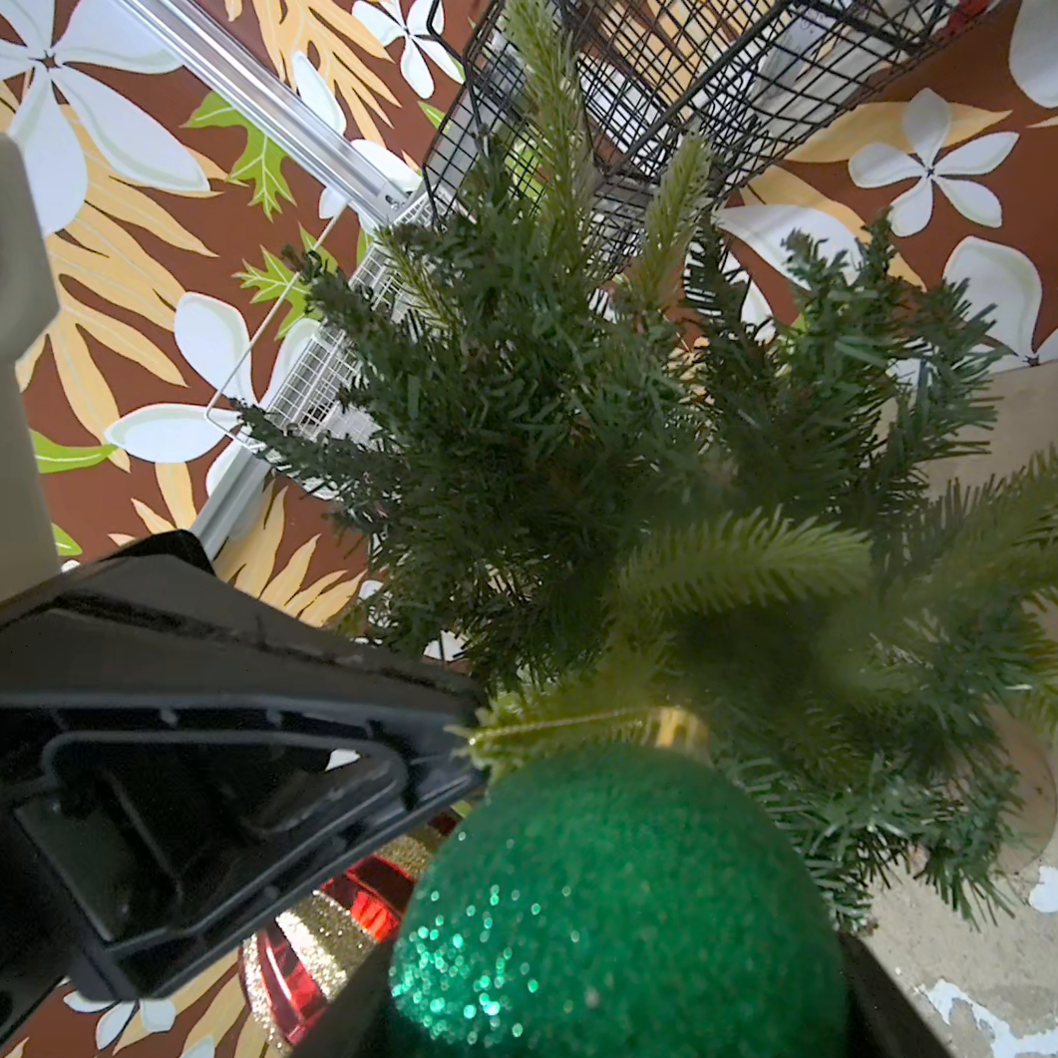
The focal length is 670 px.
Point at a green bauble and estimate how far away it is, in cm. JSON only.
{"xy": [615, 964], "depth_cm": 6.6}
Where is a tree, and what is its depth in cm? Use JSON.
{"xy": [590, 436], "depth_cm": 20.2}
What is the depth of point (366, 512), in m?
0.258
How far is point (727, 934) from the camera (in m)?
0.069
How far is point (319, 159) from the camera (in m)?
0.686
